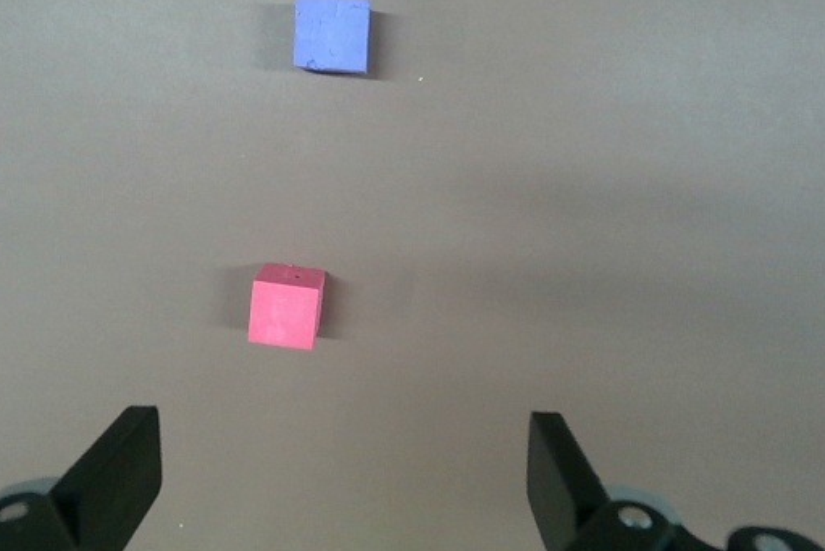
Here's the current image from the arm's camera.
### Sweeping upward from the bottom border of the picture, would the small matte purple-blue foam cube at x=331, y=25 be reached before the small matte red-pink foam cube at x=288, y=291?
No

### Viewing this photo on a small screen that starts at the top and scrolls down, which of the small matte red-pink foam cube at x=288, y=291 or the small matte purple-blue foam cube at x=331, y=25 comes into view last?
The small matte red-pink foam cube

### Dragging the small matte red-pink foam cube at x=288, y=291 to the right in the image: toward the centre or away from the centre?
Toward the centre

